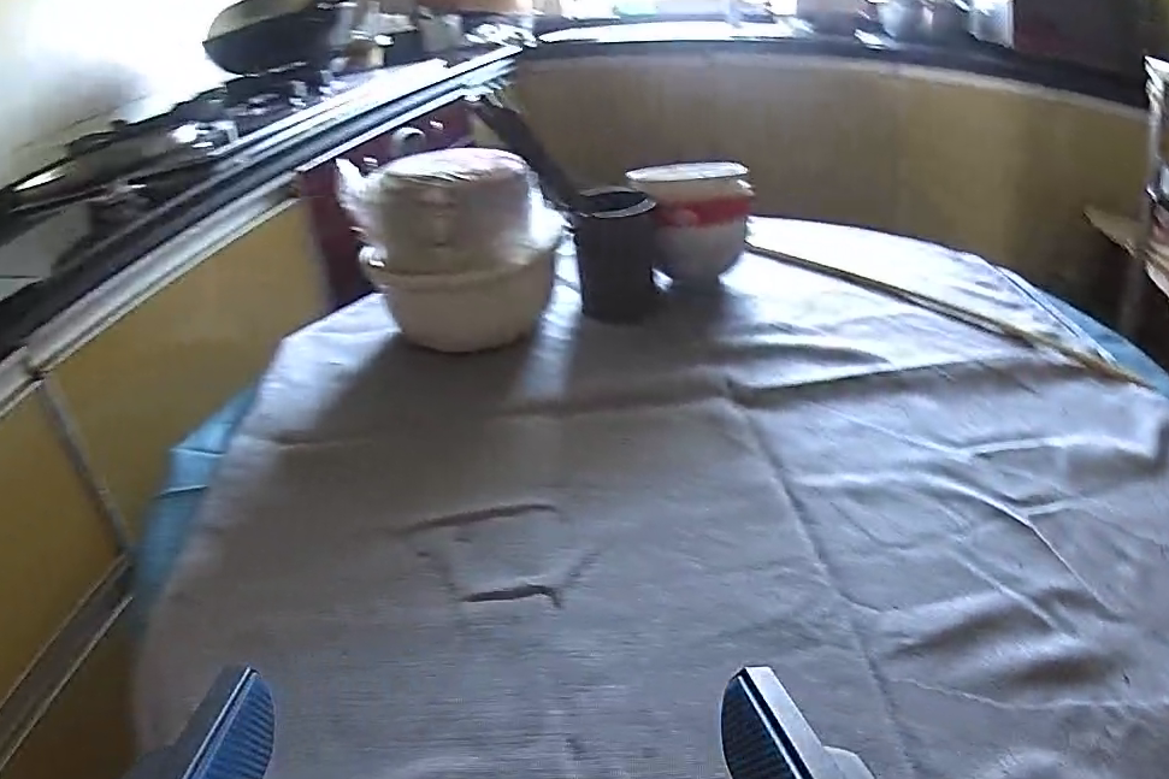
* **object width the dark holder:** 6.9cm
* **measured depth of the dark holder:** 60.3cm
